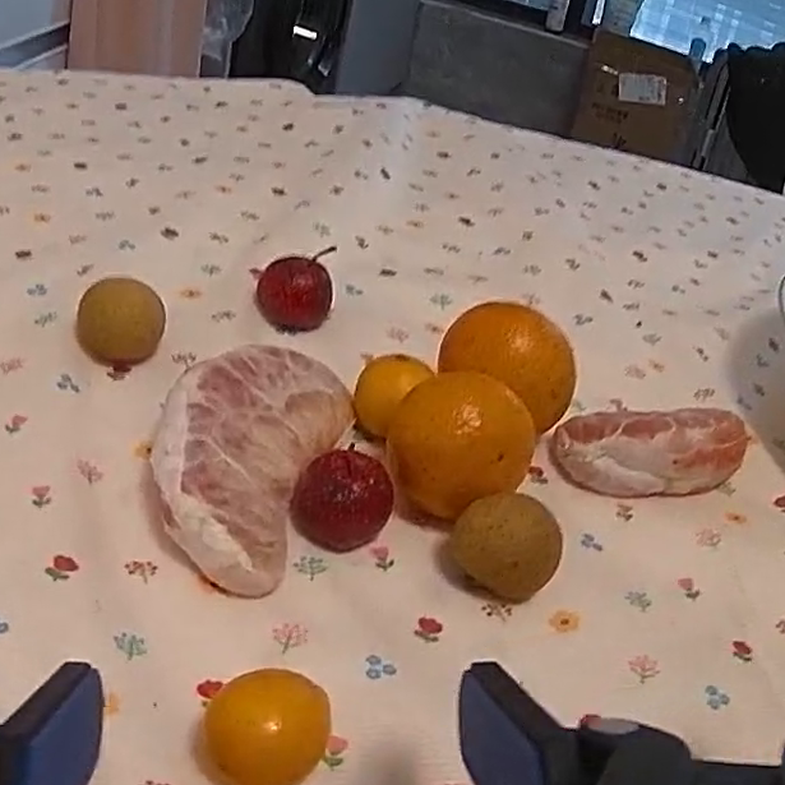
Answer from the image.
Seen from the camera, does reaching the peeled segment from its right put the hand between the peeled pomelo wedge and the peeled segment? no
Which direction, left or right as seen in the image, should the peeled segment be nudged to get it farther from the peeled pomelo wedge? right
